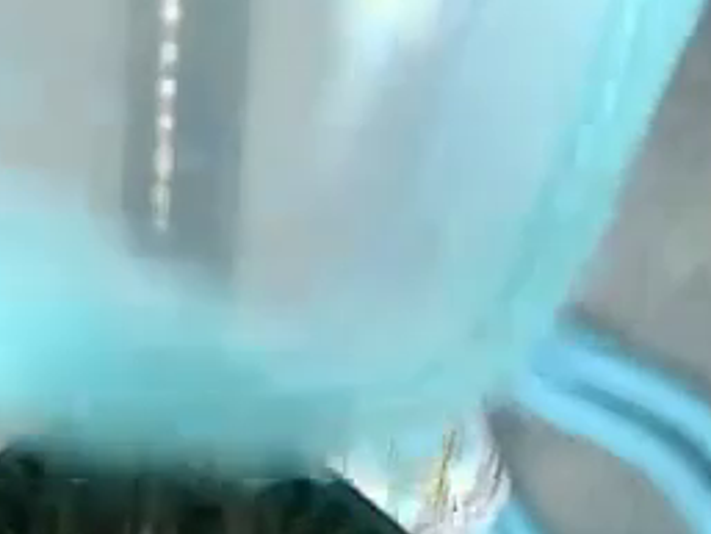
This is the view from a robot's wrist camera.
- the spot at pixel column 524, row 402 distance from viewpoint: 21 centimetres.
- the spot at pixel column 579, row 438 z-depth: 21 centimetres.
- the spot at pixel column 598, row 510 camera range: 22 centimetres.
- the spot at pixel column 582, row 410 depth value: 21 centimetres.
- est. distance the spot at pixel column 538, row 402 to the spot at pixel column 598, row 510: 3 centimetres.
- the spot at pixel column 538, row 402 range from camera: 21 centimetres.
